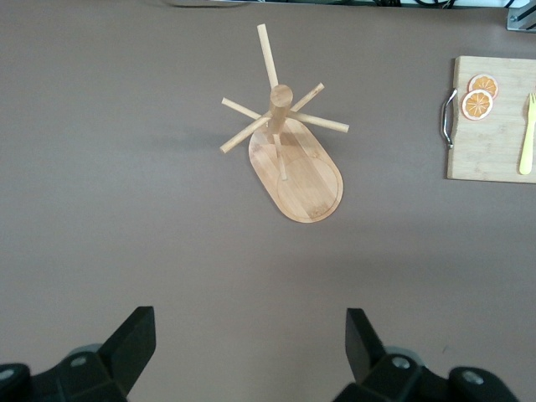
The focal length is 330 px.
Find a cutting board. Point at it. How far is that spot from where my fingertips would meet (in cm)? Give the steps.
Where the fingertips would meet: pixel (250, 327), depth ≈ 16.4 cm
Cutting board: pixel (484, 154), depth ≈ 63.2 cm
Forward = object depth - fingertip depth = 63.2 - 16.4 = 46.8 cm
Right of the fingertips ≈ 43.0 cm
Down from the fingertips ≈ -16.0 cm
Straight-line distance = √(forward² + right² + down²) = √(46.8² + 43.0² + (-16.0)²) = 65.5 cm
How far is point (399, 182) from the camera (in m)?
0.645
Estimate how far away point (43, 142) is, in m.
0.620
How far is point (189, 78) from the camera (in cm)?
62.4
